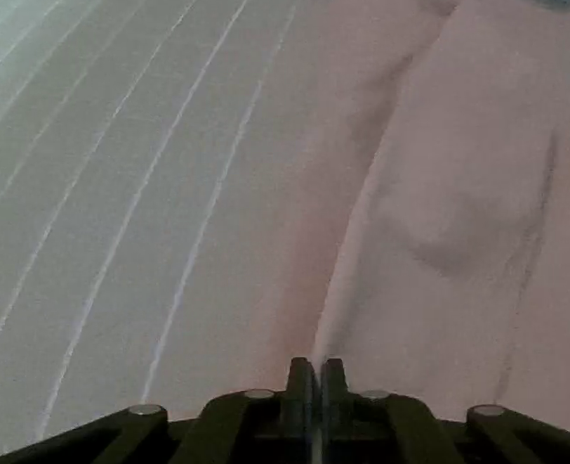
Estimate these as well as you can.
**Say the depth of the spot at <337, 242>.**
Approximately 26.1 cm.

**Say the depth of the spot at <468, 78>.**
Approximately 34.0 cm.

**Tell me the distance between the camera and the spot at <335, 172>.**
Approximately 28.7 cm.

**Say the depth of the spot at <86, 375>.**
Approximately 21.1 cm.

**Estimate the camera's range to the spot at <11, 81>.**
Approximately 31.3 cm.

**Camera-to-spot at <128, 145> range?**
Approximately 28.8 cm.

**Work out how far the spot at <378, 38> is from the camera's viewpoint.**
Approximately 36.0 cm.

